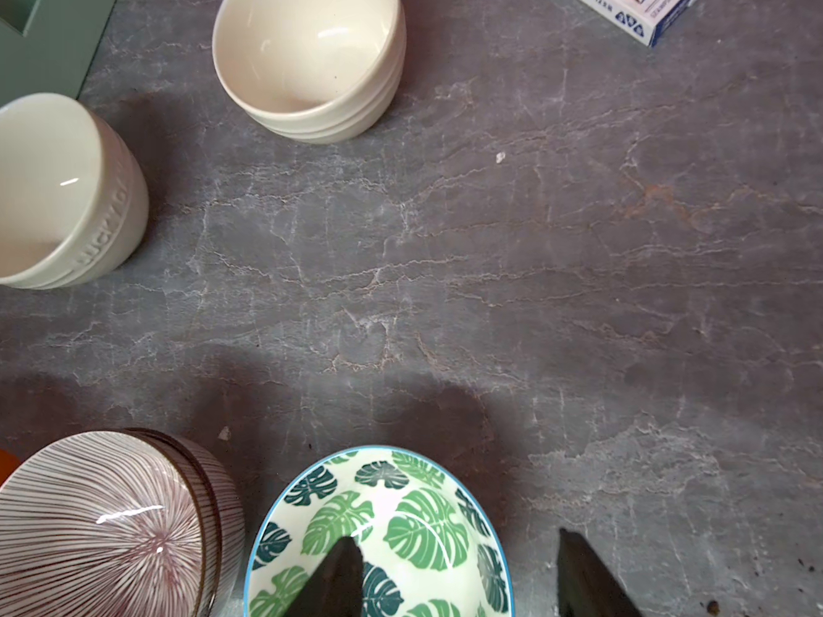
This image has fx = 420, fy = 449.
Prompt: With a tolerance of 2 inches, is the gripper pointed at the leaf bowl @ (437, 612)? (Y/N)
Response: N

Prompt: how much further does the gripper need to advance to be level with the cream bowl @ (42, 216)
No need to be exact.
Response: 23 centimetres

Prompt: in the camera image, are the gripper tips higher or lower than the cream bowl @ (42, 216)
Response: lower

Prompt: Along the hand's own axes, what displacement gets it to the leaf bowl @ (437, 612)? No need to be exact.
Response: left by 1 centimetre; down by 13 centimetres; forward by 7 centimetres

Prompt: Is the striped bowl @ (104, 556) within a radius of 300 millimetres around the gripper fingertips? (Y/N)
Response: Y

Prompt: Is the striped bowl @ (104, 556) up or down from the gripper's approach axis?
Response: down

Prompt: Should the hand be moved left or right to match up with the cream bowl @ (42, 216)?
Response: left

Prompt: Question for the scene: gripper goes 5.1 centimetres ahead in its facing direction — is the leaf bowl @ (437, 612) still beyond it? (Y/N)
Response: Y

